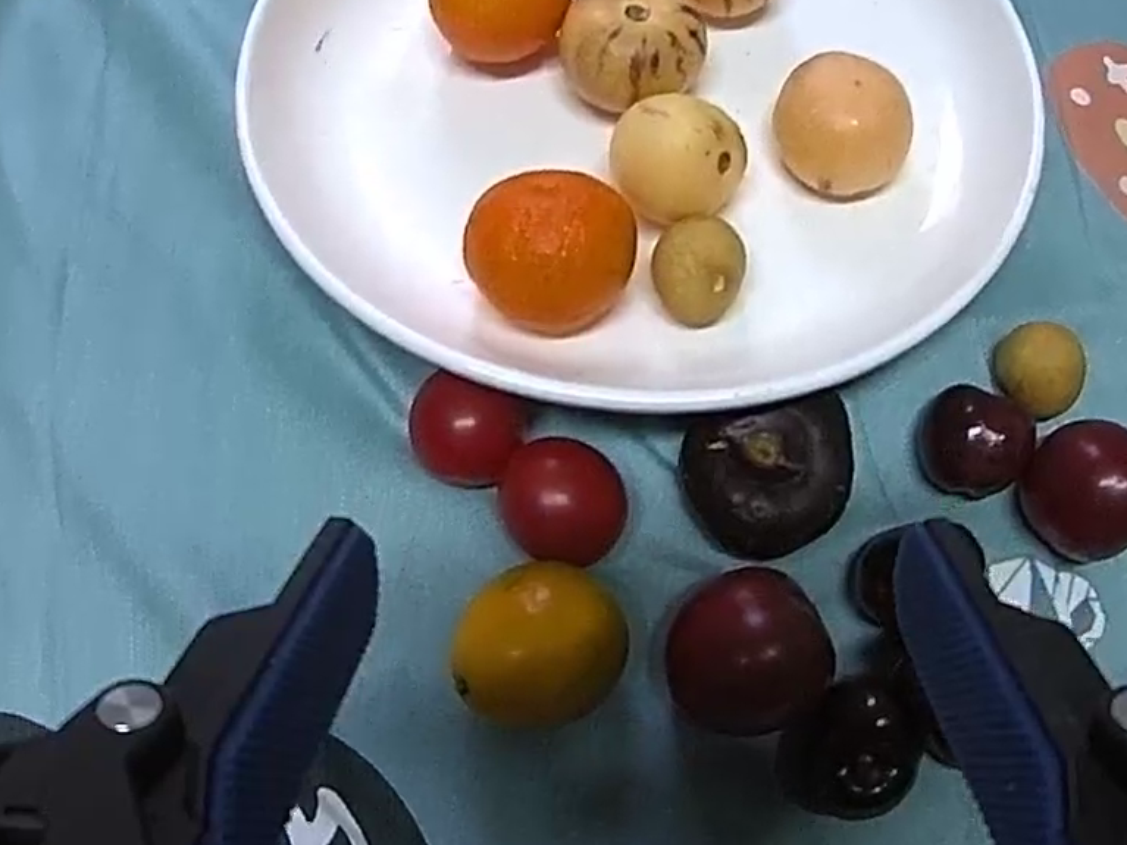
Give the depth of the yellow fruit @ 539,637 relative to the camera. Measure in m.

0.183m

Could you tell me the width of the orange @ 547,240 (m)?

0.043m

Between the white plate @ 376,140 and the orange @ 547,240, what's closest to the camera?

the orange

